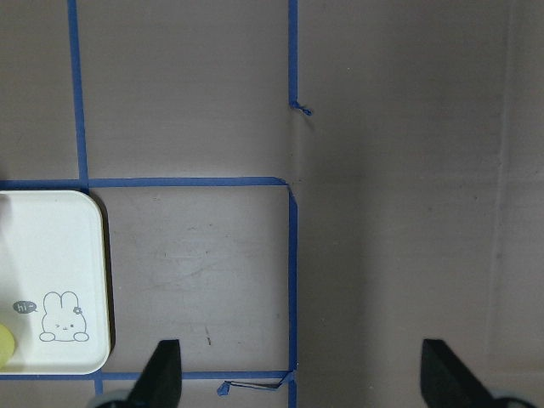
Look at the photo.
- Can the hand, opened 0.037 m, get around the rabbit drawing?
A) Yes B) No
- B) No
- Estimate depth: the rabbit drawing.
A) 0.13 m B) 0.48 m C) 0.25 m D) 0.07 m
- B) 0.48 m
